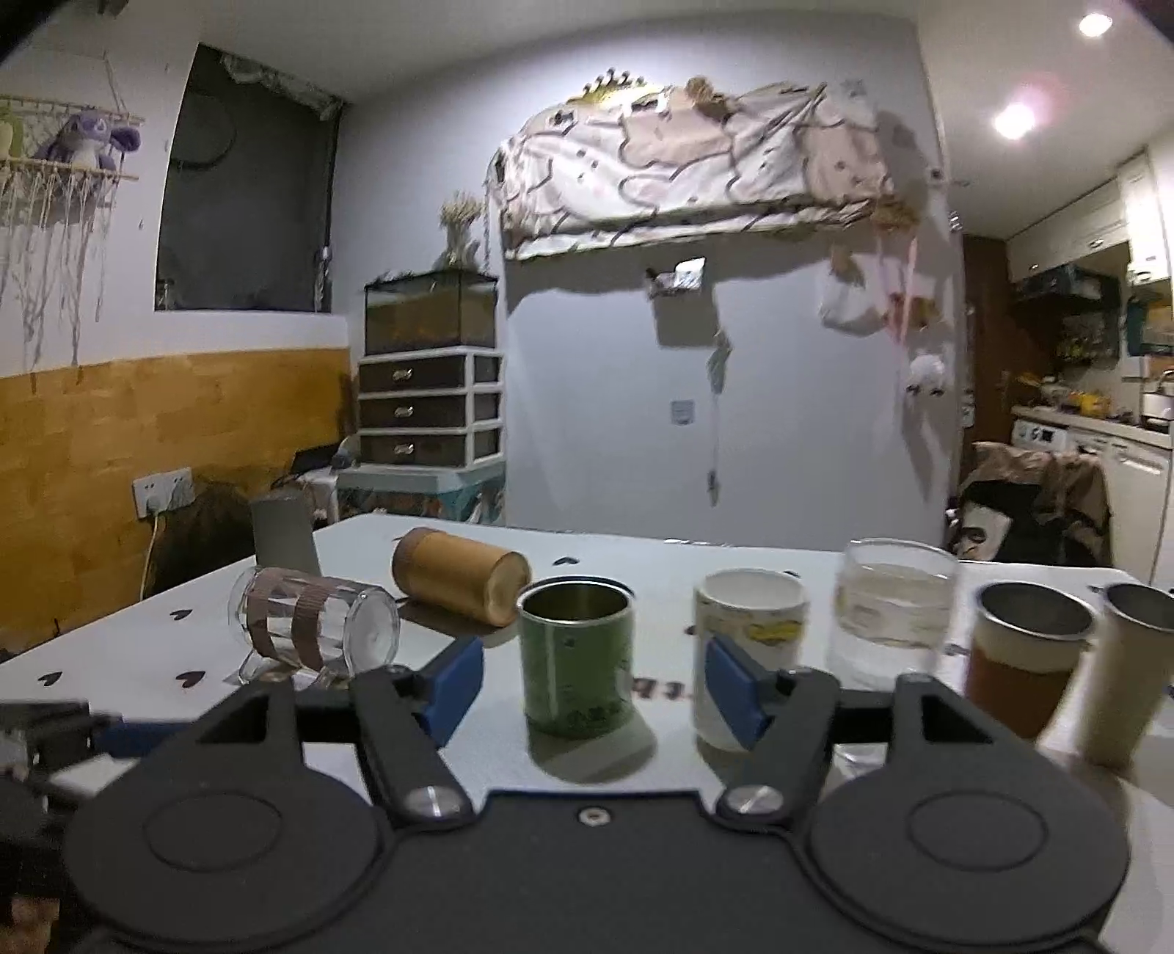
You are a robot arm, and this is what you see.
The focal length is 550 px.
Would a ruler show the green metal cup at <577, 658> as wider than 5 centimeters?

Yes

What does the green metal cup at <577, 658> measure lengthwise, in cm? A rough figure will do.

11 centimeters.

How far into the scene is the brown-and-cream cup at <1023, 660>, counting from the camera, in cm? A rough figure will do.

That's 21 centimeters.

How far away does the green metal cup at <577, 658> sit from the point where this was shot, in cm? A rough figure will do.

31 centimeters, roughly.

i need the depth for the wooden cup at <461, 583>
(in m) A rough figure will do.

Its depth is about 0.46 meters.

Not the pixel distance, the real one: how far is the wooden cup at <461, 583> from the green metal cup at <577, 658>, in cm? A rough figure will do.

About 18 centimeters, straight-line.

